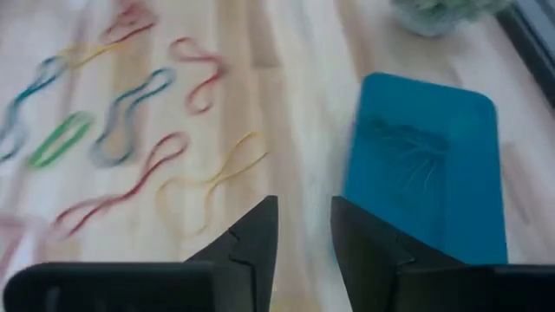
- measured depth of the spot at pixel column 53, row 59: 37 cm
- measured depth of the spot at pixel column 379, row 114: 31 cm
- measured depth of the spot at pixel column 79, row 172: 30 cm
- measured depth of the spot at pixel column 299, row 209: 29 cm
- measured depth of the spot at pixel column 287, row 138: 32 cm
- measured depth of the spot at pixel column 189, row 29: 39 cm
